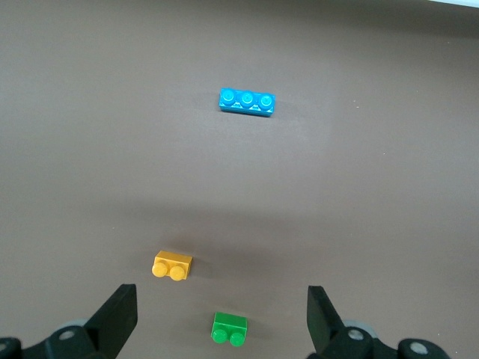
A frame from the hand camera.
**Question:** Say the robot moves its gripper 60 cm forward in the direction it's pointing. Would the fingertips end up short of where they'd be level with the yellow block at (172, 265)? Reply YES or NO.
**Answer:** NO

**Question:** Which horizontal direction in the frame should the gripper slide to get away from the blue three-stud brick at (243, 101)?
**Answer:** Left

**Question:** Vertical direction only, in the image: which way is the blue three-stud brick at (243, 101) from the green brick at (230, 327), up or down?
**Answer:** Up

**Question:** To avoid the yellow block at (172, 265), does the gripper go right or left?
**Answer:** Right

**Question:** Tell me whether the yellow block at (172, 265) needs to go down or up in the image to reach the green brick at (230, 327).
**Answer:** Down

